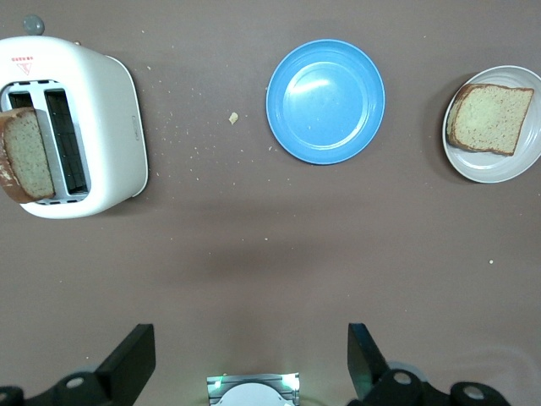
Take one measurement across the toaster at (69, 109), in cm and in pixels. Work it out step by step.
True size: about 21.5 cm
Opposite edges: (56, 38), (89, 215)
Apparent size = sqrt((89 - 56)^2 + (215 - 38)^2) = 180 px
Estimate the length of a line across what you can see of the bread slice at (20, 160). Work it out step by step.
True size: about 10.1 cm
Opposite edges: (9, 111), (30, 201)
Apparent size = sqrt((30 - 9)^2 + (201 - 111)^2) = 92 px
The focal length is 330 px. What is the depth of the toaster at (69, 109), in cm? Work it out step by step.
Distance from the camera = focal length * true size / apparent size = 330 * 21.5 / 180 = 39.4 cm
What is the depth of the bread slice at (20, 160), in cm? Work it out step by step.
Distance from the camera = focal length * true size / apparent size = 330 * 10.1 / 92 = 36.2 cm
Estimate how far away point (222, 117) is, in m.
0.561
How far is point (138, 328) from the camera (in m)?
0.145
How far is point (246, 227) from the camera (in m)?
0.611
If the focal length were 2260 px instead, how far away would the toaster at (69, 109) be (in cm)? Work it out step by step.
Distance from the camera = focal length * true size / apparent size = 2260 * 21.5 / 180 = 269.9 cm
